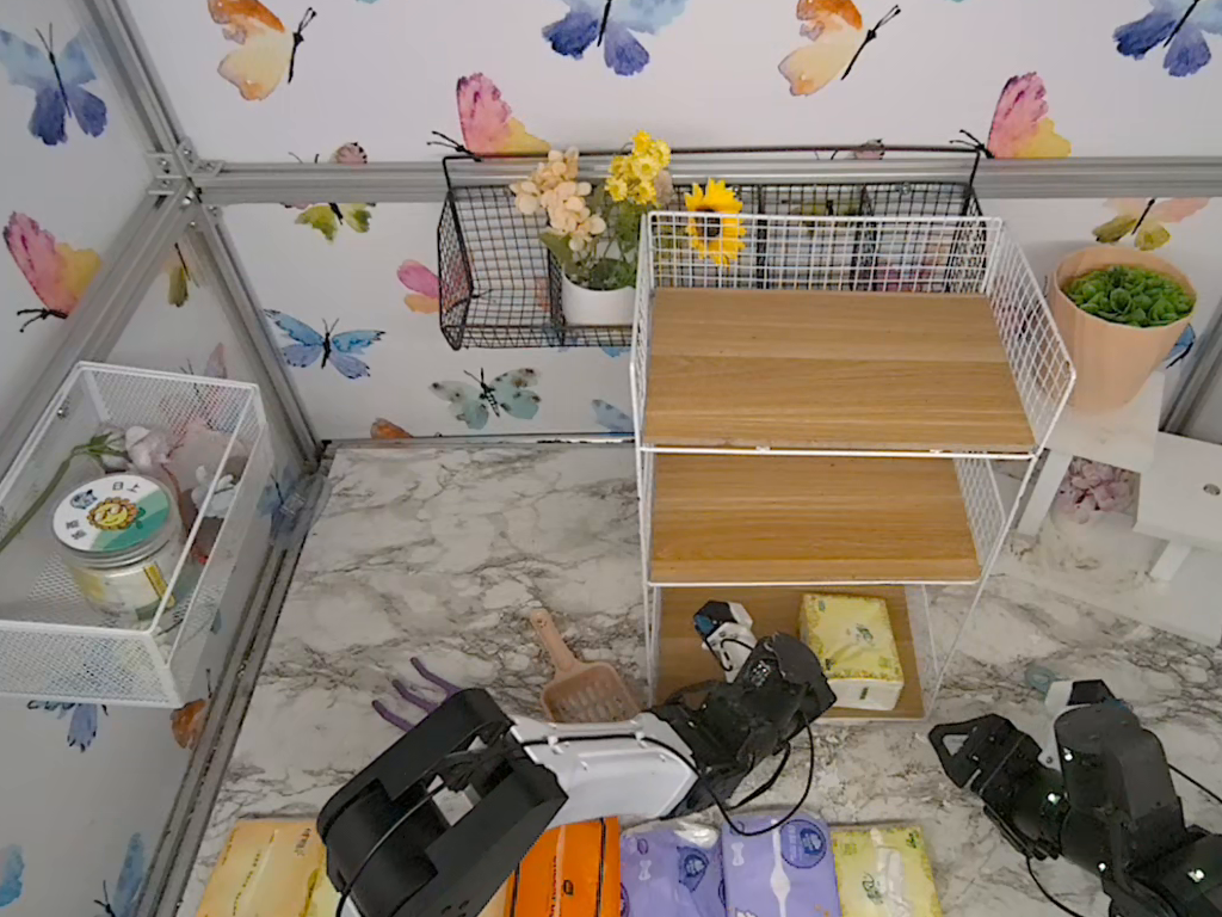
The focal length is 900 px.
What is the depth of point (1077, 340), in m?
0.876
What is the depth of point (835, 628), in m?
0.962
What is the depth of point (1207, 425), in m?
1.192
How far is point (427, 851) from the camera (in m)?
0.483
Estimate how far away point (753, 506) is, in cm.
83.8
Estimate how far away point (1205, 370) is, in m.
1.134
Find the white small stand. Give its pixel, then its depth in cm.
(1205, 508), 95.4 cm
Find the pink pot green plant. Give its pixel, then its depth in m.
(1118, 319), 0.852 m
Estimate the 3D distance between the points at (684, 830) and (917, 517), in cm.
36.9
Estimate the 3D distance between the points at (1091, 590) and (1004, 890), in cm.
38.7
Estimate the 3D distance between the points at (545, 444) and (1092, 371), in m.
0.710
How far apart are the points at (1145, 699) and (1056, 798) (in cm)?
37.7
